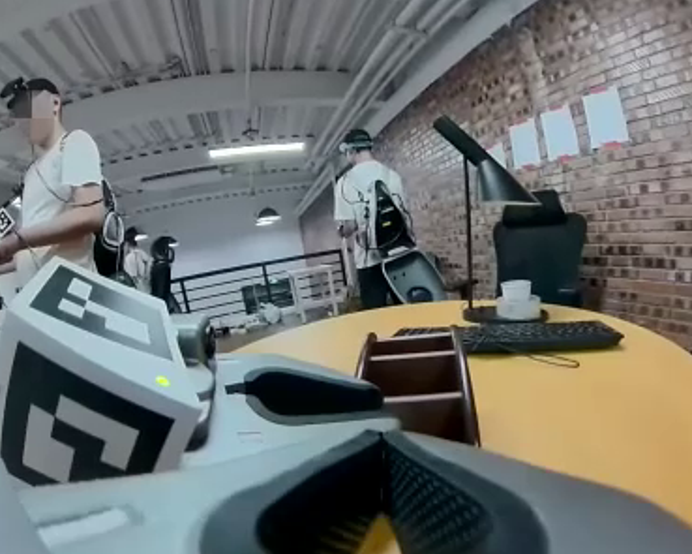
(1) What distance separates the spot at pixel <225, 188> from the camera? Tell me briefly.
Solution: Roughly 4.58 m.
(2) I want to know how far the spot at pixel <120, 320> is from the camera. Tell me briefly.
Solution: 0.10 m.
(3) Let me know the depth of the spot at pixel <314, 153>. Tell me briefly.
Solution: Looks like 4.37 m.
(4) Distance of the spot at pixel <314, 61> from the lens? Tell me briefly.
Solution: 2.69 m or so.
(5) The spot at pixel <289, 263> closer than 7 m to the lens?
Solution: Yes
